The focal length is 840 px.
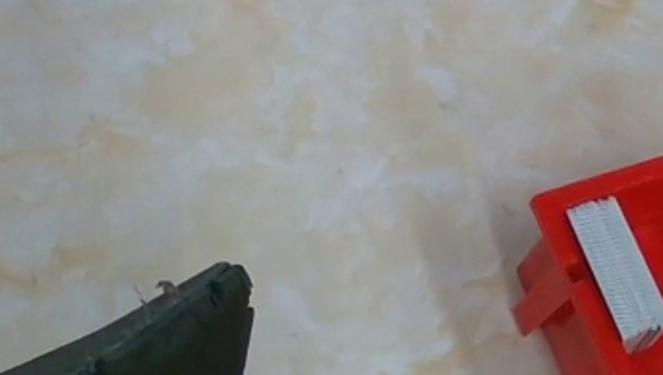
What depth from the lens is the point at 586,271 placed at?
0.996 ft

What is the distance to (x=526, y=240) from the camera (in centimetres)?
39.3

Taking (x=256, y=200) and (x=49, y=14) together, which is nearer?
(x=256, y=200)

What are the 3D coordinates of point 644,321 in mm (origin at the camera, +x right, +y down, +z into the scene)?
(114, 50, 292)

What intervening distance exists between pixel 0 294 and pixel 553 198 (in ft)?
0.756

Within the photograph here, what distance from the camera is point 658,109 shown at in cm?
42.4

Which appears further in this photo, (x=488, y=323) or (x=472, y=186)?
(x=472, y=186)

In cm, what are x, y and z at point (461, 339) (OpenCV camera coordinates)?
(5.9, 6.8, 37.3)

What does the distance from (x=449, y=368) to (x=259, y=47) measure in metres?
0.182

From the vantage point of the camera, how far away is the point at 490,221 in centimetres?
39.6

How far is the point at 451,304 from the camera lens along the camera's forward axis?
38.0 centimetres

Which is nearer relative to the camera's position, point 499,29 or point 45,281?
point 45,281

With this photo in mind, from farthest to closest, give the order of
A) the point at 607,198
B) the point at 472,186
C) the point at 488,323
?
the point at 472,186 → the point at 488,323 → the point at 607,198

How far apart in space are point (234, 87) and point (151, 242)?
8.5 cm

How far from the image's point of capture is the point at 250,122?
1.345ft

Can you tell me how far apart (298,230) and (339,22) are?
0.377ft

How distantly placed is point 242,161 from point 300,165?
2.6 cm

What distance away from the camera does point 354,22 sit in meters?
0.435

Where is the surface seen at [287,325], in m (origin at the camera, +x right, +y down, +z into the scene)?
(-0.018, 0.060, 0.373)

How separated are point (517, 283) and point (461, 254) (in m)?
0.030

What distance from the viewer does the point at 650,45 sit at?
44.0 cm

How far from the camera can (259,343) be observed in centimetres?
37.0

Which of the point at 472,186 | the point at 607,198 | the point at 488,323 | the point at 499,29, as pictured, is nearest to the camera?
the point at 607,198
